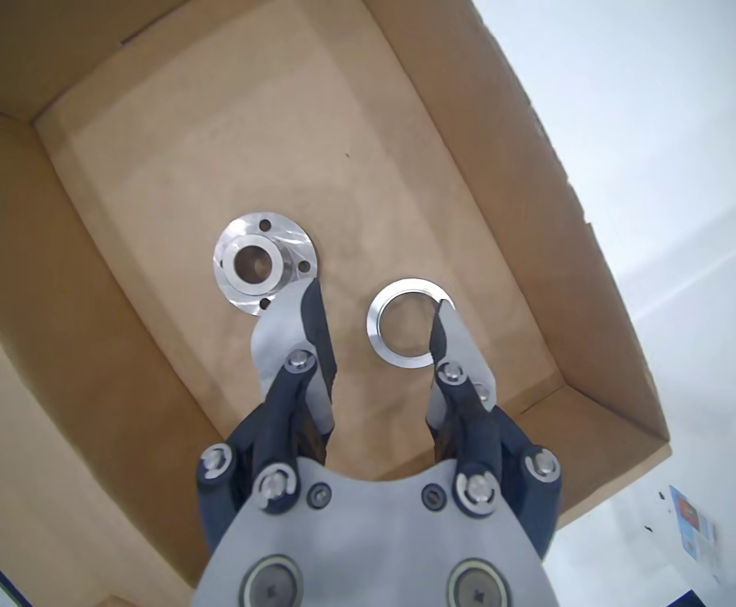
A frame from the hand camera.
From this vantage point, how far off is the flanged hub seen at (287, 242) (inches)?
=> 6.0in
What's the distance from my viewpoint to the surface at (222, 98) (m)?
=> 0.144m
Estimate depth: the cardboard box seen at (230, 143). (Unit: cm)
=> 14.8cm
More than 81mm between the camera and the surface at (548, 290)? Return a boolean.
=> true
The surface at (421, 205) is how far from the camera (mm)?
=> 154mm
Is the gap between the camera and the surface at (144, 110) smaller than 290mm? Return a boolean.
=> true
